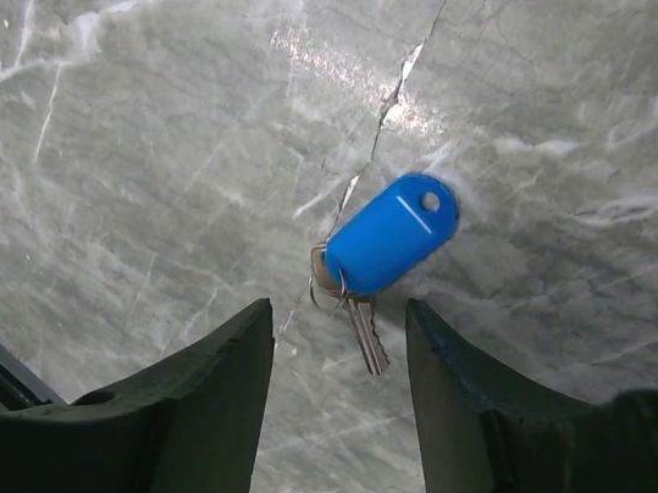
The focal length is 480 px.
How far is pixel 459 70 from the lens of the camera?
11.5cm

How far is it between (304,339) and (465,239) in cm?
8.0

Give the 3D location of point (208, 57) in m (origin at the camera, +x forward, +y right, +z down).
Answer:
(0.152, -0.038, -0.059)

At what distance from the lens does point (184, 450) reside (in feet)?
0.240

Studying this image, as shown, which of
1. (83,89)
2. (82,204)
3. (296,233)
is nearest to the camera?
(296,233)

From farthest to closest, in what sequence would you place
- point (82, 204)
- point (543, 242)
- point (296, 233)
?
point (82, 204) → point (296, 233) → point (543, 242)

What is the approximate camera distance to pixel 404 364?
6.46 inches

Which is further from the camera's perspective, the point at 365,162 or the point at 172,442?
the point at 365,162

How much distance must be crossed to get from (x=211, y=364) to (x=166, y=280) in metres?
0.128

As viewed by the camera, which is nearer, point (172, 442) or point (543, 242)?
point (172, 442)

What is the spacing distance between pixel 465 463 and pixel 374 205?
0.085 meters

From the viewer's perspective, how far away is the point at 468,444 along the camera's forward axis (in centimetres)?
6.3

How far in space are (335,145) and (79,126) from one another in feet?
0.388

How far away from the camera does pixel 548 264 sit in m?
0.124

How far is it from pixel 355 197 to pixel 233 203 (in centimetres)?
5.0

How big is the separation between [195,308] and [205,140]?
0.257 feet

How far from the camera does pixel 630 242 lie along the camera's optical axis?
11.1 cm

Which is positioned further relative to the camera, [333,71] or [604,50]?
[333,71]

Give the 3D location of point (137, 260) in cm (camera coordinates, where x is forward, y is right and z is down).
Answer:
(21.8, -8.5, 0.6)

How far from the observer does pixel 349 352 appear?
175mm

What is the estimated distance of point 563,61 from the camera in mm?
103

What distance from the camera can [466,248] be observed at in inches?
5.27

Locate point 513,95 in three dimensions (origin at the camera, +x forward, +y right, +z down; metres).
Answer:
(0.111, 0.044, -0.036)
